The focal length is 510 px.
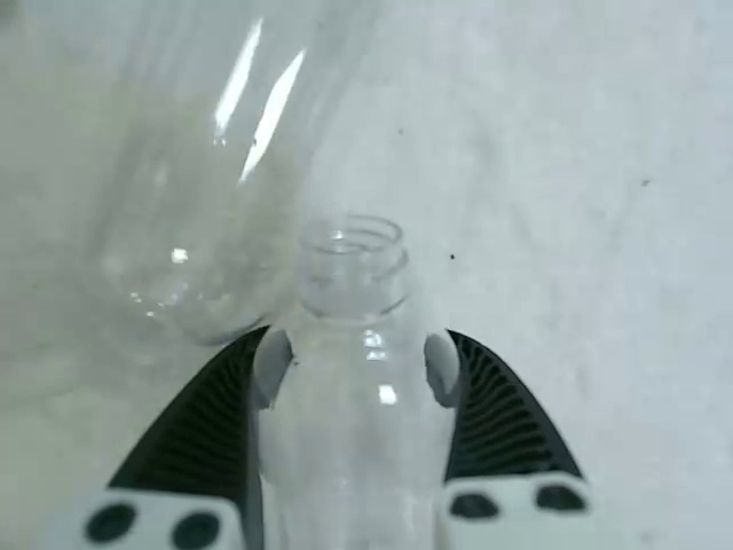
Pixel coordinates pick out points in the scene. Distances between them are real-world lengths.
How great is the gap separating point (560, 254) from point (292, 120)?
75 mm

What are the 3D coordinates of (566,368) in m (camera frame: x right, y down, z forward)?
(0.052, 0.025, 0.141)

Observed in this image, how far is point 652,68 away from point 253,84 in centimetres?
9.5

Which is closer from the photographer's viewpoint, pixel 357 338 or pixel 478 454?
pixel 478 454

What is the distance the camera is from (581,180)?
0.427 feet

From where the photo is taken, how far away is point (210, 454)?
0.291 ft

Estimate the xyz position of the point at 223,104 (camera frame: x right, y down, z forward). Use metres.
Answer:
(-0.035, -0.039, 0.120)

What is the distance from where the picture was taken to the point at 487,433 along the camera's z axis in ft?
0.307

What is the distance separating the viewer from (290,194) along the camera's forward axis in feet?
0.412

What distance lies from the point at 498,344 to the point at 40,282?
0.117 m

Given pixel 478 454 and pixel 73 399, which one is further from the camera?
pixel 73 399

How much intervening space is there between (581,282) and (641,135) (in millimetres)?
39

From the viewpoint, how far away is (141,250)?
0.415 ft

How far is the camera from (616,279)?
0.448 ft

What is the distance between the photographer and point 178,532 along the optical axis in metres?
0.070

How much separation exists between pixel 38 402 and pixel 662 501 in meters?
0.177

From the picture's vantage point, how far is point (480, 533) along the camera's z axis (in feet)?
0.236

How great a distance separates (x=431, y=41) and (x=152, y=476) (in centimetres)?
10.6

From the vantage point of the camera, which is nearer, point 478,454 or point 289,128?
point 478,454

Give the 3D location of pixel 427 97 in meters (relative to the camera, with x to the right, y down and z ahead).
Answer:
(0.012, -0.042, 0.123)

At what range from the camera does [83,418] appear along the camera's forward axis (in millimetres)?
136
